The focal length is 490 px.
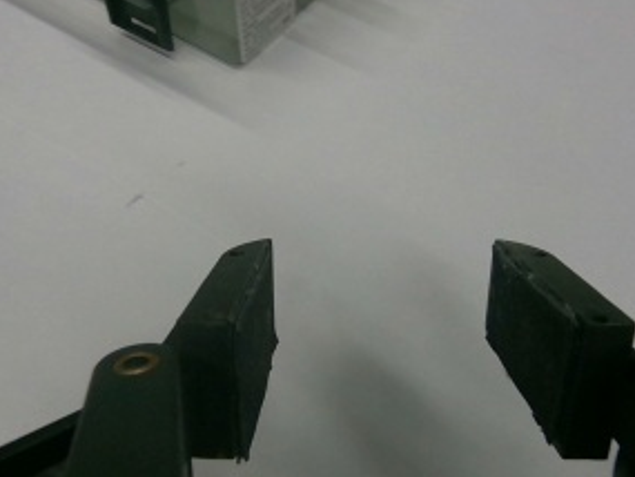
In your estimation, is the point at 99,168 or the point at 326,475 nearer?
the point at 326,475

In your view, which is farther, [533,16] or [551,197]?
[533,16]

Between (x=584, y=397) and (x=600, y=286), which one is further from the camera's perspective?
(x=600, y=286)

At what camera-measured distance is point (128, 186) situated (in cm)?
15.9

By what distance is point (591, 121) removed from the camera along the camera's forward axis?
0.181 metres

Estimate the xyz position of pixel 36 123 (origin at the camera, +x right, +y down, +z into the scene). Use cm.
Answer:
(-9.5, -3.9, 17.0)

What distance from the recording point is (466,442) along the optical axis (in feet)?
0.404

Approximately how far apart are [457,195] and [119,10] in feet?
0.456

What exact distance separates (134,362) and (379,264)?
0.301 feet

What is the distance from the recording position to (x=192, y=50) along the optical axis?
0.622 ft

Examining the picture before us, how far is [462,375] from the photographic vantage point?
13.2 centimetres

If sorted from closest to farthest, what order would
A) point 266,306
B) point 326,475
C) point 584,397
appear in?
point 584,397, point 266,306, point 326,475

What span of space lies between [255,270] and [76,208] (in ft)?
0.308

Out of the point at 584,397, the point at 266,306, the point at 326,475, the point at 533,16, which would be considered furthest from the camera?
the point at 533,16

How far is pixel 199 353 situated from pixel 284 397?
63 millimetres

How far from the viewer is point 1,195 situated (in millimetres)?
155

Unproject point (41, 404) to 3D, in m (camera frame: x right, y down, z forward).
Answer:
(-0.070, 0.042, 0.125)

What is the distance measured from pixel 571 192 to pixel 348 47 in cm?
10.2

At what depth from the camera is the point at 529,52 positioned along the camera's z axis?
19.9cm

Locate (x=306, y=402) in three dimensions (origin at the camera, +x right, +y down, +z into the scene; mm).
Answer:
(-3, 43, 127)

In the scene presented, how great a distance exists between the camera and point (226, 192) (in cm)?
15.9

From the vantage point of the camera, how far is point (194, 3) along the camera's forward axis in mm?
167

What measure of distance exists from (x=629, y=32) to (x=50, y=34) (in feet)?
0.796
